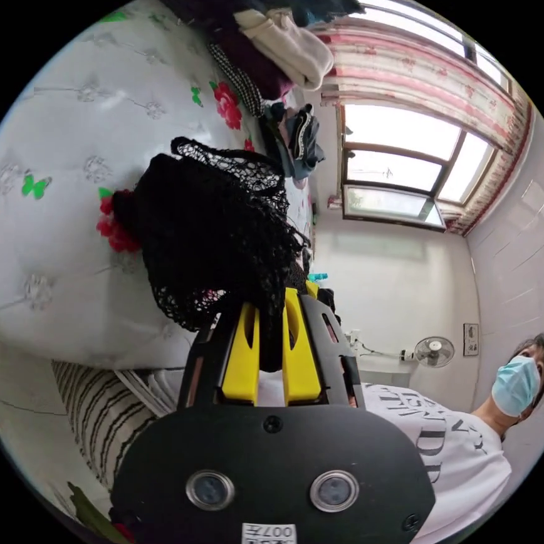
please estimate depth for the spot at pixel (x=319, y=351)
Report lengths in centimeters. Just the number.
7.4
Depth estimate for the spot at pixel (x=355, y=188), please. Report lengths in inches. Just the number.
87.1
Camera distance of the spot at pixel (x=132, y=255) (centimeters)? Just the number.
19.5
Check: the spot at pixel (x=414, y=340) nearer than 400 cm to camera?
Yes.
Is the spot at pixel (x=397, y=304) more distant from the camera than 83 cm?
Yes.
